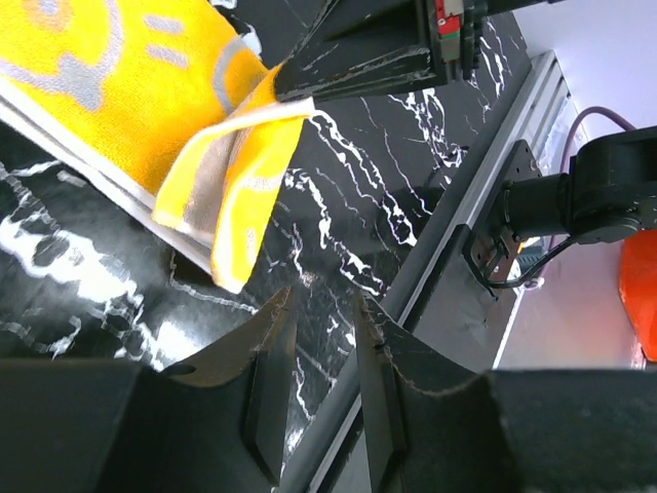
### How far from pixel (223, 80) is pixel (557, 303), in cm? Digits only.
49.2

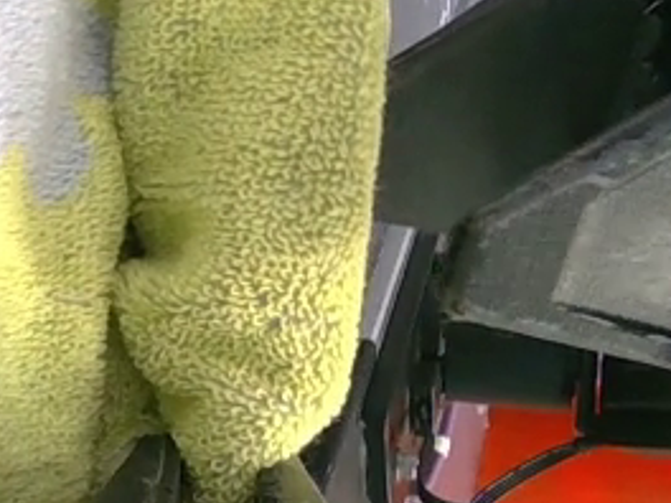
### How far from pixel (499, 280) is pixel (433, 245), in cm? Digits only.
32.8

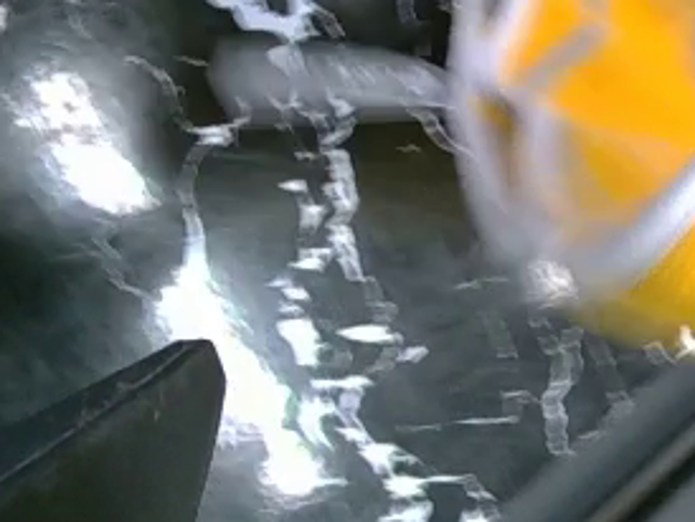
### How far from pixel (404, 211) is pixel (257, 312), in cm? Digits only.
5.1

